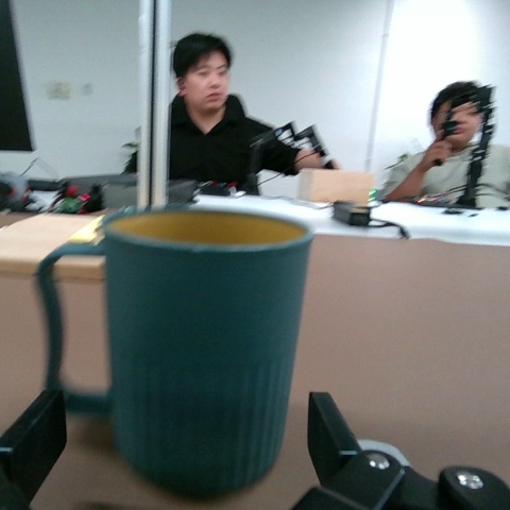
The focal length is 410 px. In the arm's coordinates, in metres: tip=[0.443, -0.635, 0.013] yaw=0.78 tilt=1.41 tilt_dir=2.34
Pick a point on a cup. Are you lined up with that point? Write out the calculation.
Cup: at (204, 346)
Spot straight below the gripper: (184, 460)
Gap right in the image ~ 0.004 m
Gap up in the image ~ -0.020 m (measured in the arm's xy plane; from this camera angle, the point appears above the landing spot)
Image right, in the arm's axes = (cos(yaw), sin(yaw)) = (cos(0.78), sin(0.78)) = (0.711, 0.703)
Image up, in the arm's axes = (-sin(yaw), cos(yaw)) = (-0.703, 0.711)
Move = gap right * image right + gap up * image up = 0.004 * (0.711, 0.703) + (-0.020) * (-0.703, 0.711) = (0.017, -0.011) m
New position = tip + move = (0.443, -0.635) + (0.017, -0.011) = (0.460, -0.646) m
Distance to move = sqrt(0.017**2 + (-0.011)**2) = 0.02025 m
Lined up (within 0.02 m)? 0.02025 >= 0.02, so no
